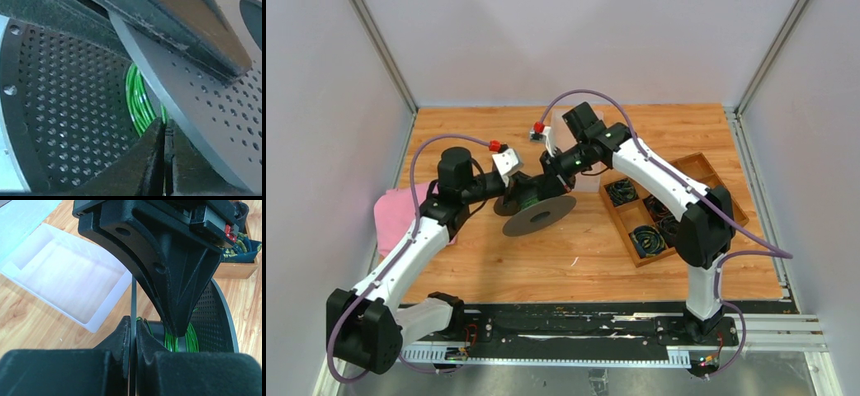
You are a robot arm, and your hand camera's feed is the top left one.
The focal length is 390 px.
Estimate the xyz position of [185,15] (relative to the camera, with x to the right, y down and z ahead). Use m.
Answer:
(0.013, -0.020, 0.093)

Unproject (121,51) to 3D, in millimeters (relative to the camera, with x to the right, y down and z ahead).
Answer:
(-2, -12, 100)

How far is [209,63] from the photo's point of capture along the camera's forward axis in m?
0.100

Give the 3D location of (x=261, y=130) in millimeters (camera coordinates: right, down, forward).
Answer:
(36, 9, 103)

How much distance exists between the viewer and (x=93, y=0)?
9.0cm

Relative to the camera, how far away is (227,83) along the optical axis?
106mm

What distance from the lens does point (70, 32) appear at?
0.312 ft

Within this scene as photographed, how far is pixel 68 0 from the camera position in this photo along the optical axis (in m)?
0.091

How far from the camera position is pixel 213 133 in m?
0.090

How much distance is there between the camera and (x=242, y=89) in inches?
4.33

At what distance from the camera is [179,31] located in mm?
93

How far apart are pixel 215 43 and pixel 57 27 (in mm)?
39

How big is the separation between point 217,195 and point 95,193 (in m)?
0.051

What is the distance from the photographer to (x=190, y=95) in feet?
0.304
